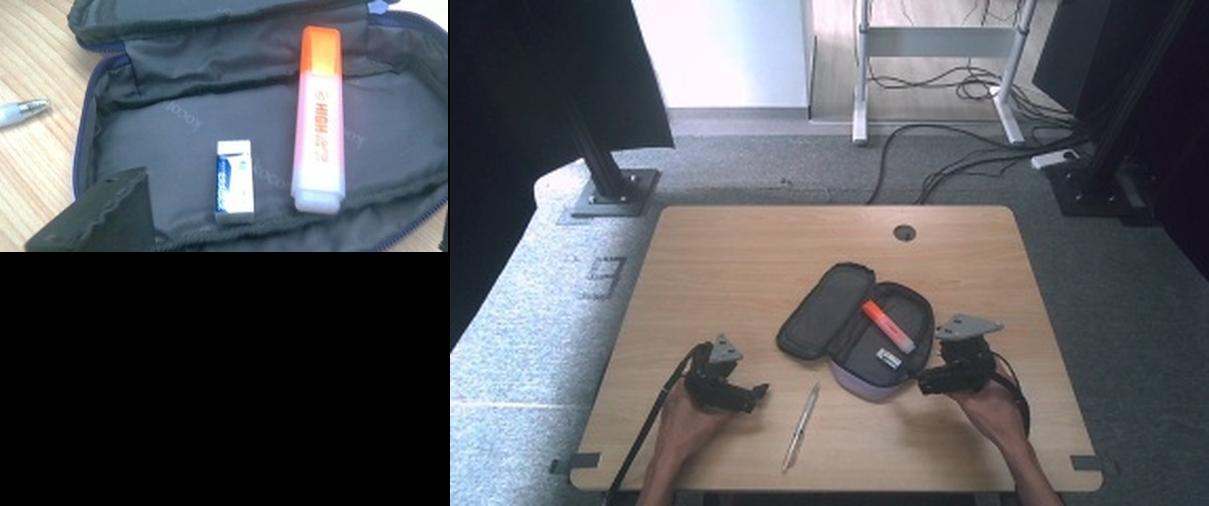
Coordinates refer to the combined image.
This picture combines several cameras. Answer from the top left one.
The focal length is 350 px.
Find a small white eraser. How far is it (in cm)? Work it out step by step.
Location: (235, 175)
Endpoints: (217, 180), (252, 180)
Size in pixels = 252 - 217 = 35 px
Actual size ≈ 1.7 cm
Depth = focal length * actual size / size in pixels = 350 * 1.7 / 35 = 17.0 cm
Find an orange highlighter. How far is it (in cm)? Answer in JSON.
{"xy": [320, 124], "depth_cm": 18.0}
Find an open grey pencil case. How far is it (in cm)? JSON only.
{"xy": [193, 68], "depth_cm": 21.6}
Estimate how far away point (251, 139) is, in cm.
19.7
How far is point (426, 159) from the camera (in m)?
0.185
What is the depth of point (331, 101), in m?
0.188
